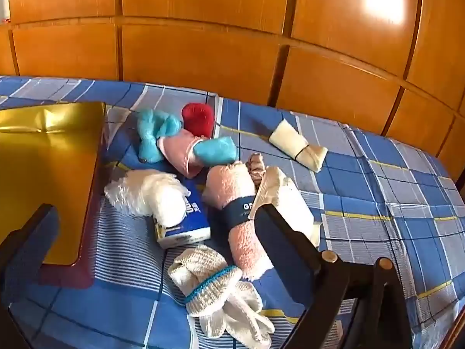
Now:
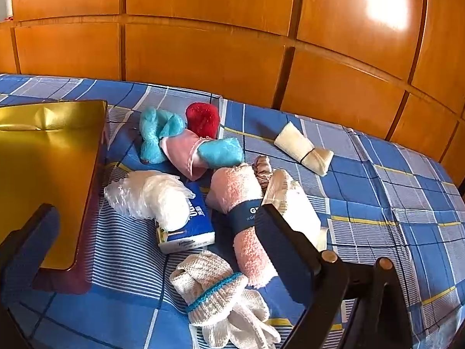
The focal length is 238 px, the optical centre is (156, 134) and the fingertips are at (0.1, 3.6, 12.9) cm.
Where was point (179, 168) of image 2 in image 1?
[176, 167]
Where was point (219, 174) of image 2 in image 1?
[214, 171]
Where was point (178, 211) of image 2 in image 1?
[175, 208]
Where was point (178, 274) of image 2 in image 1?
[175, 267]
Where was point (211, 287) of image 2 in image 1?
[207, 279]
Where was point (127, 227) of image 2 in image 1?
[127, 224]
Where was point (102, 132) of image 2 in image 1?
[102, 133]
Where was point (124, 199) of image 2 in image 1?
[124, 197]
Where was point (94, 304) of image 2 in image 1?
[97, 298]
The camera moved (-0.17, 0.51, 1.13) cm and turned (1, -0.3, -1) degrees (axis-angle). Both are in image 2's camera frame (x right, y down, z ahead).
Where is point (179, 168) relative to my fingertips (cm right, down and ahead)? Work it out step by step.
In image 1: (176, 167)
Lens distortion: small
Without the rotation = (176, 167) rotated by (-1, 0.3, 1) degrees = (177, 172)
Shift in y = 172 - 168 = 4 px, too small to triangulate
Depth by eye ≈ 28.4 cm
Right of the camera = (x - centre x) * depth / focal length = (179 - 156) * 28.4 / 238 = 2.7 cm
Down from the camera = (y - centre y) * depth / focal length = (168 - 134) * 28.4 / 238 = 4.1 cm
Offset = (right, down, depth) - fingertips = (2.7, 4.1, 28.4) - (0.1, 3.6, 12.9) = (2.6, 0.5, 15.5) cm
Between the fingers? no
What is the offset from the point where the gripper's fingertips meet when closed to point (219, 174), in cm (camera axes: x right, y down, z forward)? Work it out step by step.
In image 1: (214, 171)
Lens distortion: small
Without the rotation = (214, 171) rotated by (-1, 0.3, 1) degrees = (215, 176)
Shift in x = 215 - 219 = -4 px, too small to triangulate
Depth by eye ≈ 22.9 cm
Right of the camera ≈ 6.2 cm
Down from the camera ≈ 4.0 cm
Offset = (right, down, depth) - fingertips = (6.2, 4.0, 22.9) - (0.1, 3.6, 12.9) = (6.1, 0.4, 10.0) cm
Between the fingers? no
